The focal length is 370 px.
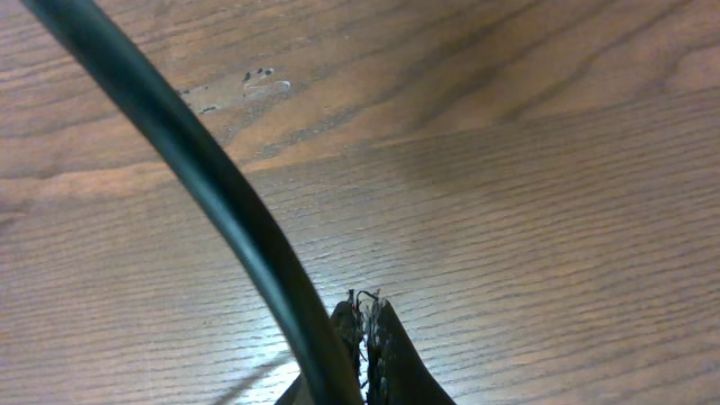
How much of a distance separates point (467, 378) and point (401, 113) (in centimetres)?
14.3

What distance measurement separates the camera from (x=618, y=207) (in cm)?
17.8

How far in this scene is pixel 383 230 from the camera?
0.632ft

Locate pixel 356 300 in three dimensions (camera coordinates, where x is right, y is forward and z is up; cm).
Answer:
(0.0, 19.6, -5.4)

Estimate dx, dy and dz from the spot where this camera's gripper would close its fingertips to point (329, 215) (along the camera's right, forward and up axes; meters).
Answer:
(-0.015, 0.101, 0.027)

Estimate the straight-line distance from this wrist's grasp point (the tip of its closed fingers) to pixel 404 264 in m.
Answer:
0.100

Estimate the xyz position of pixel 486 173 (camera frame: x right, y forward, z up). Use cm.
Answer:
(6.6, 18.5, 1.4)

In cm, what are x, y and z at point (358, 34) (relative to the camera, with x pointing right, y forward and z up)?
(0.1, 19.1, 8.7)

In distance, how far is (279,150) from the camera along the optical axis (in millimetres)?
198

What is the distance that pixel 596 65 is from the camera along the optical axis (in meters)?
0.177

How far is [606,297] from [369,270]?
0.119 metres

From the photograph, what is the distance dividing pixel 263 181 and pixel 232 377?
0.370 ft

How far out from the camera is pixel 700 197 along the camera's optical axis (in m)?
0.174

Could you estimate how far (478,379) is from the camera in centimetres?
18.9

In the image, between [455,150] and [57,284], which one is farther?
[57,284]

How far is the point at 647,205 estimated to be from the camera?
176 mm

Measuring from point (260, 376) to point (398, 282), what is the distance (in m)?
0.095

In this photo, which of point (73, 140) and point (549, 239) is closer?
point (549, 239)

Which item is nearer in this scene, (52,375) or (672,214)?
(672,214)

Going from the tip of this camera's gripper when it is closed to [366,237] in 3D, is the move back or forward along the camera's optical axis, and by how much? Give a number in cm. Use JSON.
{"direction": "forward", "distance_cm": 9.9}

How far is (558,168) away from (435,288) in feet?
0.283

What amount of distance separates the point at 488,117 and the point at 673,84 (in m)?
0.087

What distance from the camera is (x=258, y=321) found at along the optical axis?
203 mm

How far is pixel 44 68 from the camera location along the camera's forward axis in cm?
21.5

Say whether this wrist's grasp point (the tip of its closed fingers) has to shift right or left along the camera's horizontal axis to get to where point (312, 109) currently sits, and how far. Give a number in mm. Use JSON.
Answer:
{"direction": "left", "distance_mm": 24}
